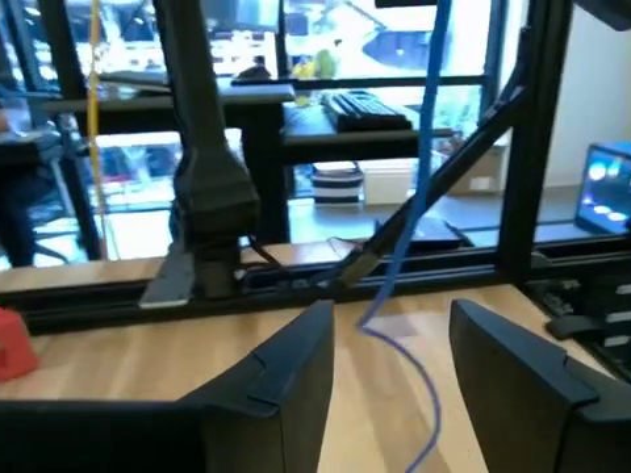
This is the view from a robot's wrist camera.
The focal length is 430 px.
- camera range to the spot at pixel (46, 141): 160.6 centimeters
- further back: the spot at pixel (42, 195) or the spot at pixel (443, 325): the spot at pixel (42, 195)
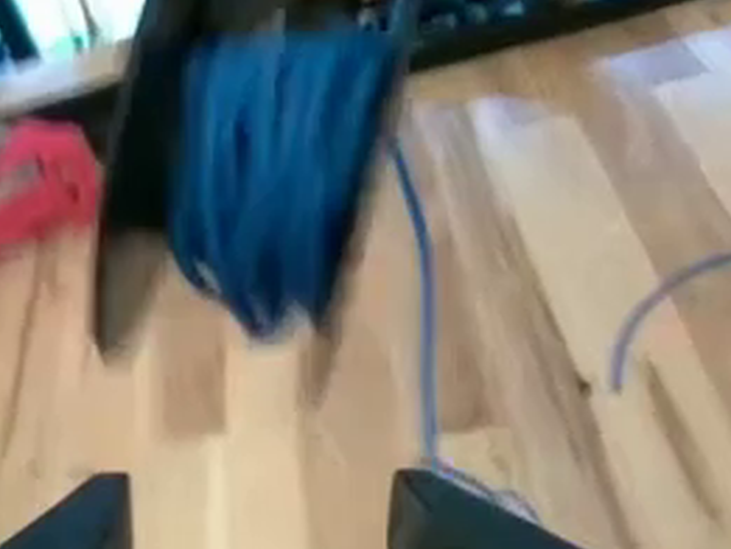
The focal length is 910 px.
- camera range to the spot at pixel (373, 438): 44.1 centimeters
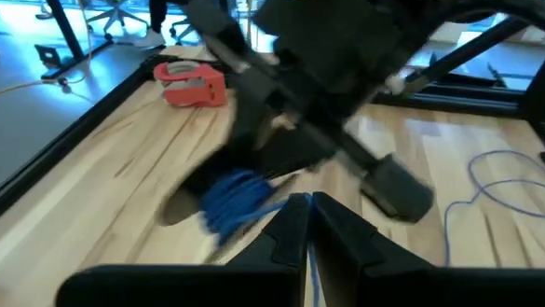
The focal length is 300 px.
- camera range to the spot at pixel (254, 93): 16.9 centimeters
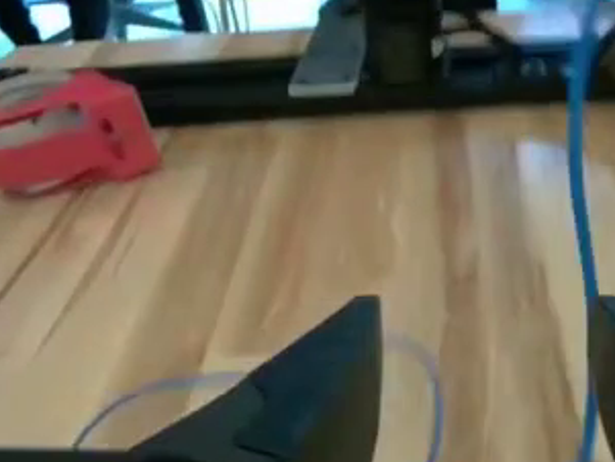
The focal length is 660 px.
- camera range to the spot at pixel (613, 127): 42.0 centimeters
